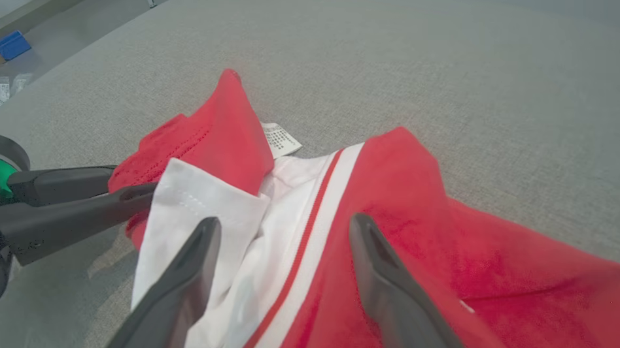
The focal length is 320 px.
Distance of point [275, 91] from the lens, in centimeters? 25.3 cm.
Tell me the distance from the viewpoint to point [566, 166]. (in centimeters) 17.2 cm.
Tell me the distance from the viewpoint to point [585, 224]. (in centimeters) 15.1 cm.
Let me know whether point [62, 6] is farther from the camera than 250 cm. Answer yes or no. No.
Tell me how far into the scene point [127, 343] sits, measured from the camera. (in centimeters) 5.8 cm.
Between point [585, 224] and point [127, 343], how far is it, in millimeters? 182 mm.
